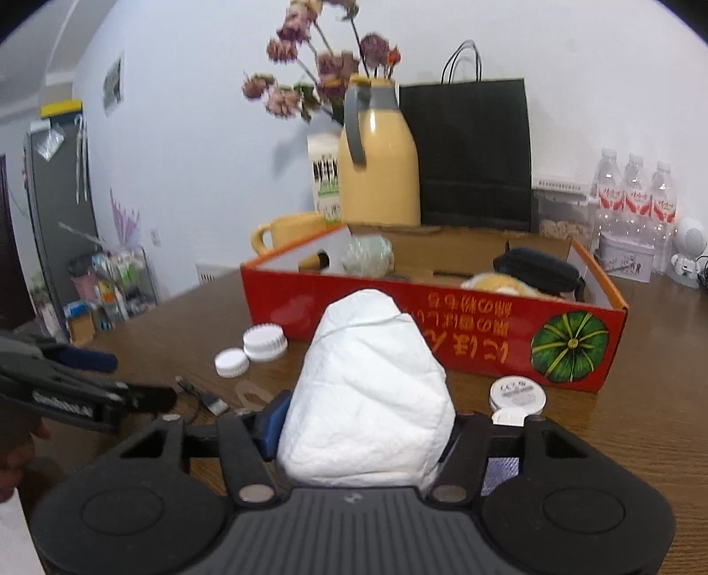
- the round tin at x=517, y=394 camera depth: 199 millimetres
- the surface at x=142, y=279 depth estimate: 1603 millimetres
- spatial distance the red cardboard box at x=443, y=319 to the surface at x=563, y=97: 597 millimetres
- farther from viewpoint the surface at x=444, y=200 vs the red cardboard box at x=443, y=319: the surface at x=444, y=200
